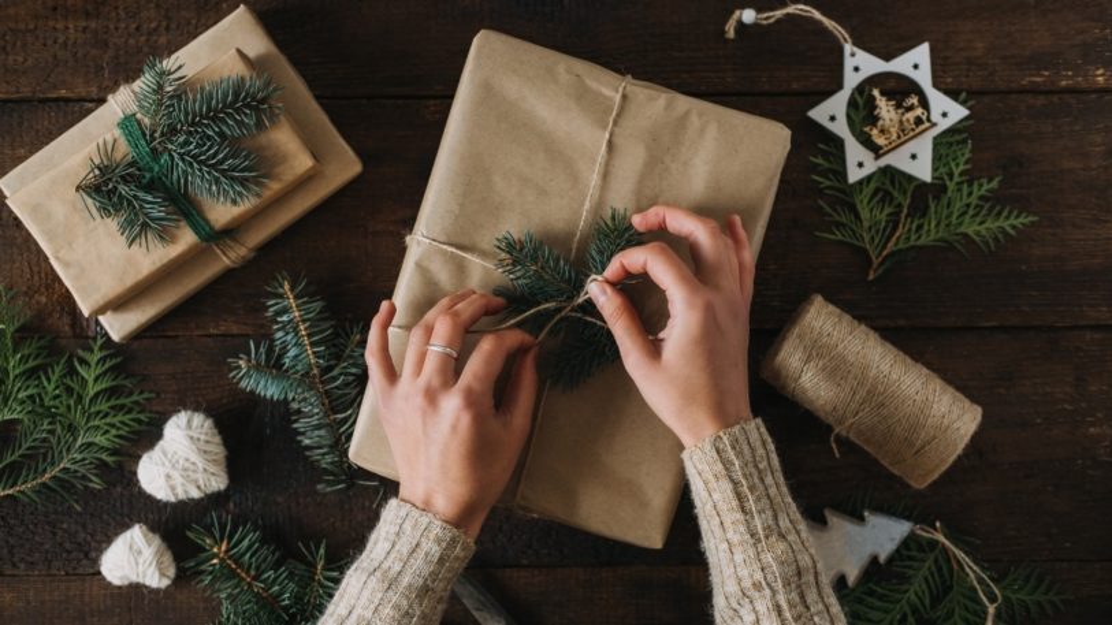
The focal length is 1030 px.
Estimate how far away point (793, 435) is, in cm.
72.0
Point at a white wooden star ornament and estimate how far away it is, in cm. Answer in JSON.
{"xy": [926, 122], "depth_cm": 71.1}
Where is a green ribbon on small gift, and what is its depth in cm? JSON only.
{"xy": [162, 179], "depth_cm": 63.3}
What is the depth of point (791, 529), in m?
0.590
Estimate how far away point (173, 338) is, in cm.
71.2
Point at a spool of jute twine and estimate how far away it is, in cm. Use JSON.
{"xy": [870, 391], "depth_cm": 65.7}
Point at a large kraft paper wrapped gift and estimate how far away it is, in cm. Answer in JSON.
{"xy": [556, 188], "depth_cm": 61.3}
